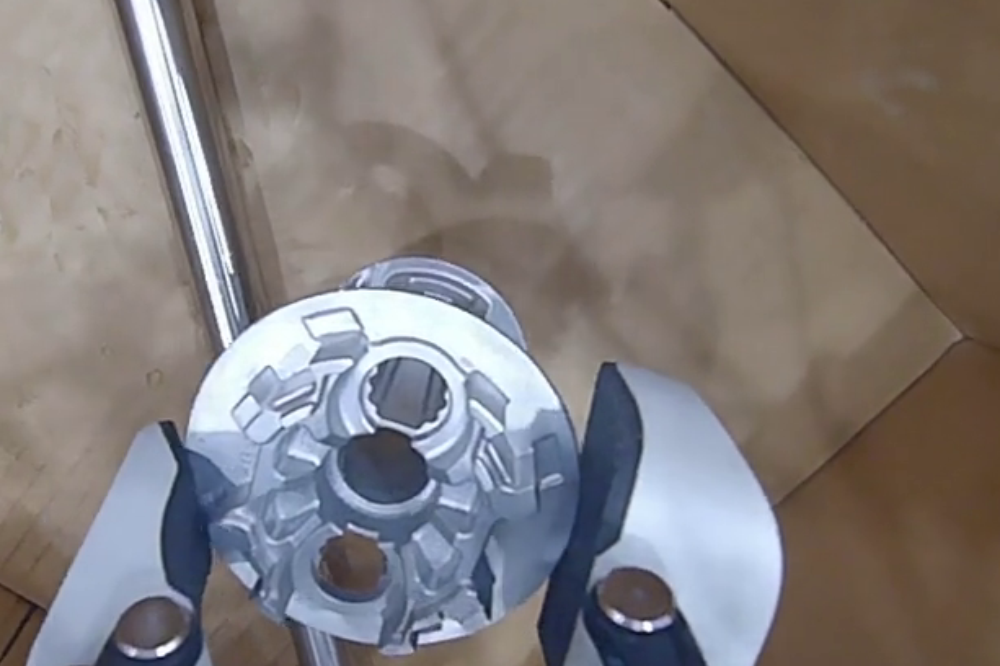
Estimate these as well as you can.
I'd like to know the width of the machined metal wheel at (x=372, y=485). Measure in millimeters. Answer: About 49 millimeters.
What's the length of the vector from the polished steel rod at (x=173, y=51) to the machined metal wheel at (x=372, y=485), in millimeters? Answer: Straight line: 99 millimeters.
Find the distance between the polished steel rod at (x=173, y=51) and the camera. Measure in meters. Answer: It's about 0.151 meters away.
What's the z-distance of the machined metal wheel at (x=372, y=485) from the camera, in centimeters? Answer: Roughly 10.3 centimeters from the viewpoint.
